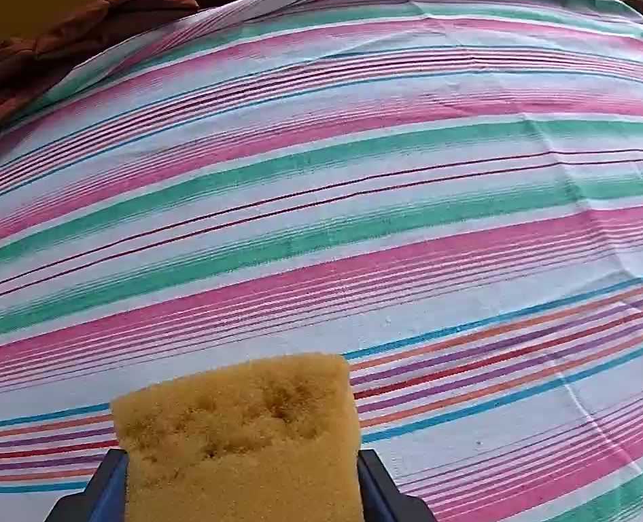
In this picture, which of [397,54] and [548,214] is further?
[397,54]

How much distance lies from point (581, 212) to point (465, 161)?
6.3 cm

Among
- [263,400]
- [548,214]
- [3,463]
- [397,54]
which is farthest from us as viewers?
[397,54]

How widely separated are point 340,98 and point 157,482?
0.665ft

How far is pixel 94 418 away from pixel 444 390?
0.133 m

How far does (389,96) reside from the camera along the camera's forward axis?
0.218 metres

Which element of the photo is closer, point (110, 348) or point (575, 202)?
point (110, 348)

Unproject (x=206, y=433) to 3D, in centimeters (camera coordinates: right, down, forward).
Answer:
(-2.9, 4.4, 9.7)

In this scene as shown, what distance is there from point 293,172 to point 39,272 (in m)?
0.134

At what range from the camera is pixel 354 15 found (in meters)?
0.268

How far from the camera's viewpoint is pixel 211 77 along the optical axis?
0.781 ft

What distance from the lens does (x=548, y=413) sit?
0.432 feet

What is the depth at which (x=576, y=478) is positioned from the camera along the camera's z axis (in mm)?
118

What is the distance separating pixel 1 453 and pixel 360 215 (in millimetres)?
189

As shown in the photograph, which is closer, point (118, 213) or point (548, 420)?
point (548, 420)

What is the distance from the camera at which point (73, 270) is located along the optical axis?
172 millimetres

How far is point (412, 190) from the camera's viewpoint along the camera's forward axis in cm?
18.4

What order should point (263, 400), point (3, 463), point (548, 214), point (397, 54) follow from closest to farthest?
point (263, 400), point (3, 463), point (548, 214), point (397, 54)

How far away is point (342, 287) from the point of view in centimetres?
16.2

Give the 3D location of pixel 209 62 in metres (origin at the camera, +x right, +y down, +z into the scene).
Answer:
(-0.066, -0.134, 0.247)

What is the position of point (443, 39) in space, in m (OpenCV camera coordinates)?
(0.089, -0.154, 0.251)

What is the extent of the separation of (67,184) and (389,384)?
0.646 ft

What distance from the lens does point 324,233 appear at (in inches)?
6.86
